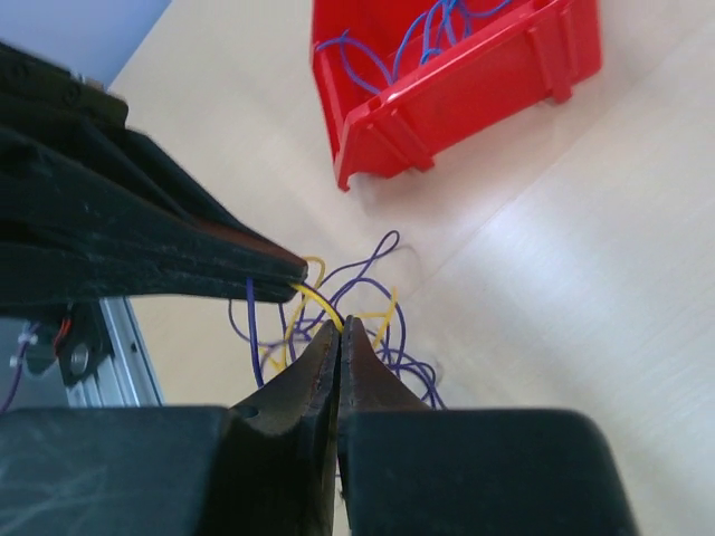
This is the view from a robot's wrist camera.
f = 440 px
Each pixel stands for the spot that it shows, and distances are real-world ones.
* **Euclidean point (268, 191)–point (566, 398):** 10.6 inches
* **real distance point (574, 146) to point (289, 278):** 7.7 inches
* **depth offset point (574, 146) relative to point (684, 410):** 2.1 inches
